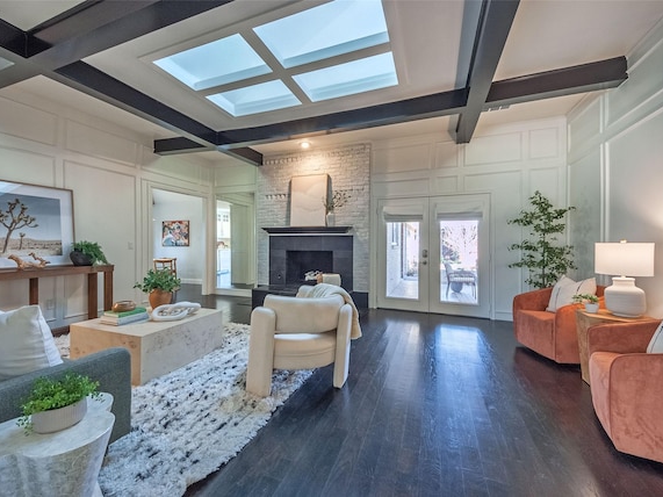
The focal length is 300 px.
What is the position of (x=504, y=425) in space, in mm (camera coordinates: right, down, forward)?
(1181, 1215, 2073)

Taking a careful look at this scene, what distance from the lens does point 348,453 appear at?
69.3 inches

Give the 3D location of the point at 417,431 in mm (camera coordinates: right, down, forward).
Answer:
(567, 1219, 1991)

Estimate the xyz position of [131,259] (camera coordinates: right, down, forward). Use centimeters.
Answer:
(-356, 20, 511)

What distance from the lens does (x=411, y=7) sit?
2.39 meters

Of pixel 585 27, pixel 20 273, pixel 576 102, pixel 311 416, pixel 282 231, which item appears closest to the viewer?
pixel 311 416

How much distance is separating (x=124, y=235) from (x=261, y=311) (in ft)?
13.5

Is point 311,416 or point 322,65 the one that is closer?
point 311,416

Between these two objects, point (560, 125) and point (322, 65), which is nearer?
point (322, 65)

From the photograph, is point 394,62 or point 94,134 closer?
point 394,62

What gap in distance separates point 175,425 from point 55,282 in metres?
3.70

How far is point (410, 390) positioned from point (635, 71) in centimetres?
377

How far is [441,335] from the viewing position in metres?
4.05

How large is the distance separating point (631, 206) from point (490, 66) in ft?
6.66

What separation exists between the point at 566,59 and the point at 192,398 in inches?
187

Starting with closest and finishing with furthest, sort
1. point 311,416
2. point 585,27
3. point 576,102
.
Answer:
point 311,416, point 585,27, point 576,102

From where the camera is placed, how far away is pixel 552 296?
3594 mm

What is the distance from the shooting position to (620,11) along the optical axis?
2530 mm

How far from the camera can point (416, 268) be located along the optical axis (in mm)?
5452

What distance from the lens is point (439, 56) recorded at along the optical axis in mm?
2993

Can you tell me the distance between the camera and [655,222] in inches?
110

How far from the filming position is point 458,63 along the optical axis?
122 inches

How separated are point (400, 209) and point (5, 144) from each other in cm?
572
